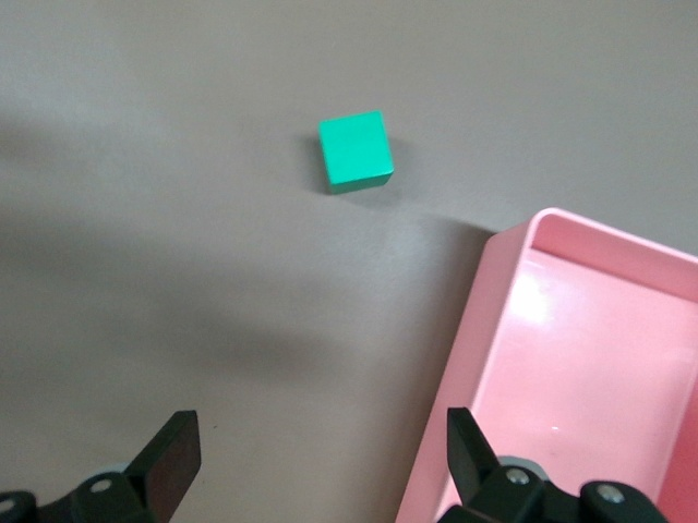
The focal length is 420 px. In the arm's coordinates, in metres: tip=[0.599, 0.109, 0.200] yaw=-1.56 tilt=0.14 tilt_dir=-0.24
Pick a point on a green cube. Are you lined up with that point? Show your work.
Green cube: pixel (357, 150)
Spot straight below the gripper: (328, 337)
Offset right in the picture ≈ 0.024 m
Offset up in the picture ≈ 0.147 m
Picture right, in the arm's axes = (cos(yaw), sin(yaw)) = (cos(-1.56), sin(-1.56)) = (0.011, -1.000)
Picture up, in the arm's axes = (-sin(yaw), cos(yaw)) = (1.000, 0.011)
Move = offset right · picture right + offset up · picture up = 0.024 · (0.011, -1.000) + 0.147 · (1.000, 0.011) = (0.147, -0.022) m
New position = tip + move = (0.599, 0.109) + (0.147, -0.022) = (0.746, 0.087) m
Length of the move = √(0.147² + (-0.022)²) = 0.149 m
Lined up (within 0.02 m)? 0.149 ≥ 0.02, so no
